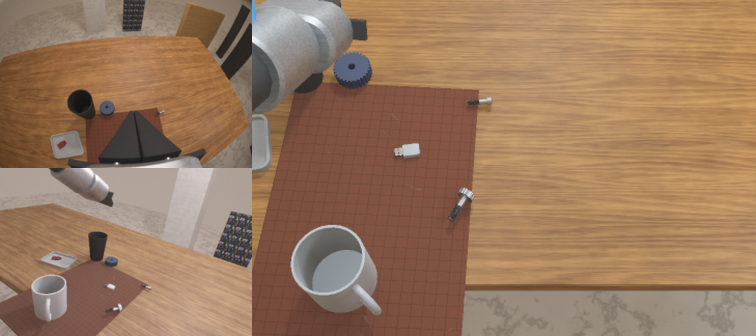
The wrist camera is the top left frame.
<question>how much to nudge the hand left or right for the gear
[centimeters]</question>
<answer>Left: 8 centimeters</answer>
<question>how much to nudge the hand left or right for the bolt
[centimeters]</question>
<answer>Right: 13 centimeters</answer>
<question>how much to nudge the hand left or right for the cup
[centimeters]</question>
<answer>Left: 17 centimeters</answer>
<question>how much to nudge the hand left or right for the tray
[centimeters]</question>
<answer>Left: 21 centimeters</answer>
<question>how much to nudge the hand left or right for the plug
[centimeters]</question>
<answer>Left: 24 centimeters</answer>
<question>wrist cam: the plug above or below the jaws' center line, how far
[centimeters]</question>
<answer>Down: 25 centimeters</answer>
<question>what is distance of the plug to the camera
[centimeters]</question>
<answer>29 centimeters</answer>
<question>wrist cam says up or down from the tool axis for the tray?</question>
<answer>Down</answer>
